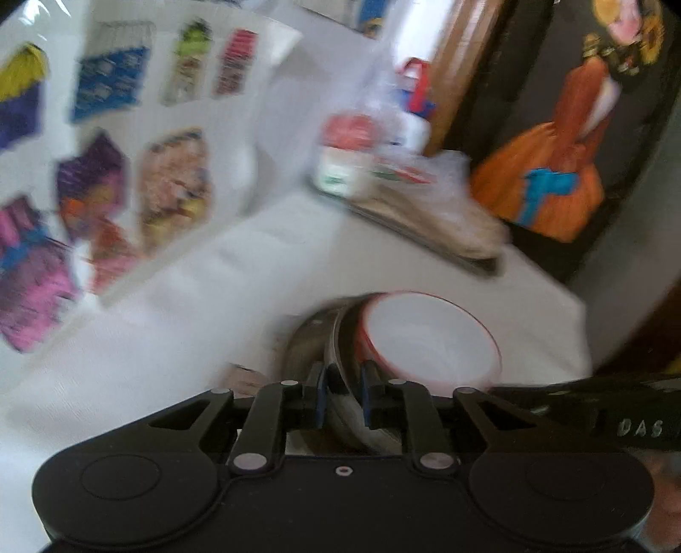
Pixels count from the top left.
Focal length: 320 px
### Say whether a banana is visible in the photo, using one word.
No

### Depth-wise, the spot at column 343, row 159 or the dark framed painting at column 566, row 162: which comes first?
spot at column 343, row 159

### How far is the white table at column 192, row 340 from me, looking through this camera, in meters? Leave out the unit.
0.225

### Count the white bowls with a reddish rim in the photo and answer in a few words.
Just one bowl.

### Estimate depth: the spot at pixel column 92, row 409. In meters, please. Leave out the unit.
0.156

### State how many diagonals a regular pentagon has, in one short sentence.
A regular pentagon has five diagonals.

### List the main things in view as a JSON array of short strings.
["black gripper", "white bowl with a red rim", "metal bowl or pan", "white tabletop", "colorful drawings", "painting of a figure in an orange dress", "tray with plastic-wrapped items"]

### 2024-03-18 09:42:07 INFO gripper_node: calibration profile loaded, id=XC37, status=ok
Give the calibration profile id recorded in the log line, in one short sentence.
The calibration profile id is XC37.

